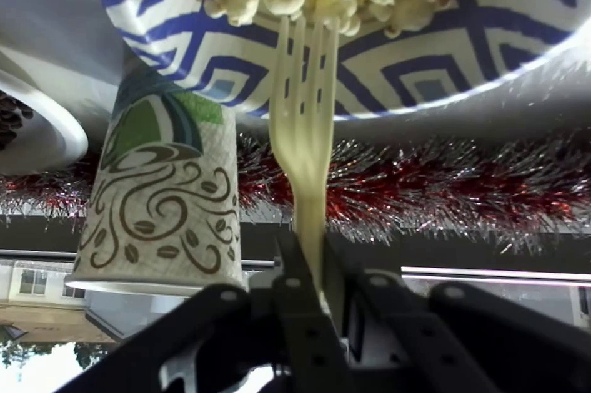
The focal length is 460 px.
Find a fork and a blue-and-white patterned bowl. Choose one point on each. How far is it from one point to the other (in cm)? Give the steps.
Fork: pixel (302, 106), depth ≈ 16.7 cm
Blue-and-white patterned bowl: pixel (513, 17), depth ≈ 14.5 cm
Difference across the image ≈ 6.7 cm
Depth difference = 16.7 − 14.5 = 2.2 cm
Straight-line distance = √(difference across the image² + depth difference²) = √(6.7² + 2.2²) = 7.1 cm
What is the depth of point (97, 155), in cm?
33.9
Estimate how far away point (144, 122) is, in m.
0.209
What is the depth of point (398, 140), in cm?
30.5
